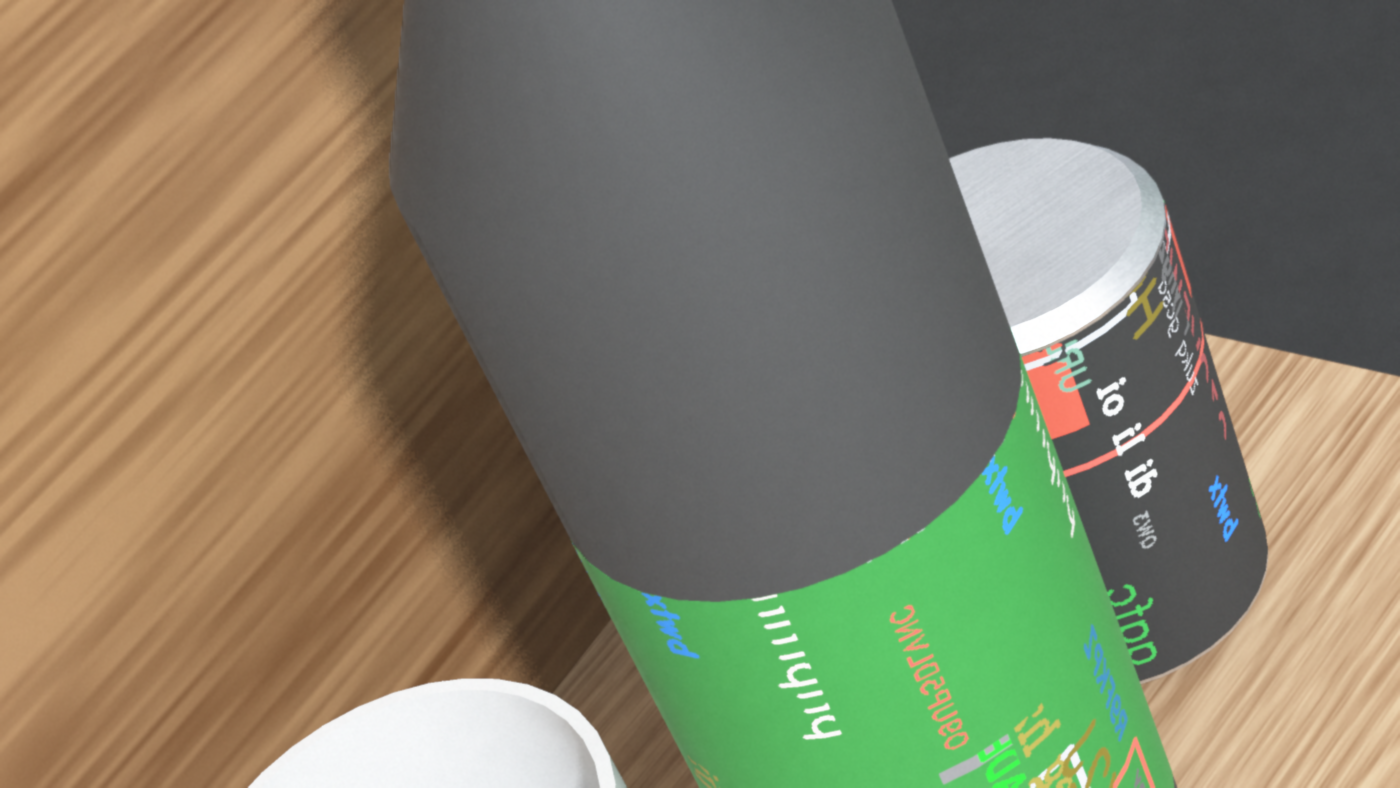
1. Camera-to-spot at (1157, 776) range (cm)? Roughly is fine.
~55 centimeters
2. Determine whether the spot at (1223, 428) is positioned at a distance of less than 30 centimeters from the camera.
no
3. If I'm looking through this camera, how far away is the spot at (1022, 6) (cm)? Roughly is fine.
~258 centimeters
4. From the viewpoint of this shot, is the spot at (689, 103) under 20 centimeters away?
no
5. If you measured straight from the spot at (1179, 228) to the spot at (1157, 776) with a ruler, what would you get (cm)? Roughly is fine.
~175 centimeters
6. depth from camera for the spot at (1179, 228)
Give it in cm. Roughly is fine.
~226 centimeters
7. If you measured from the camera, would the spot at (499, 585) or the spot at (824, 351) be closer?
the spot at (824, 351)
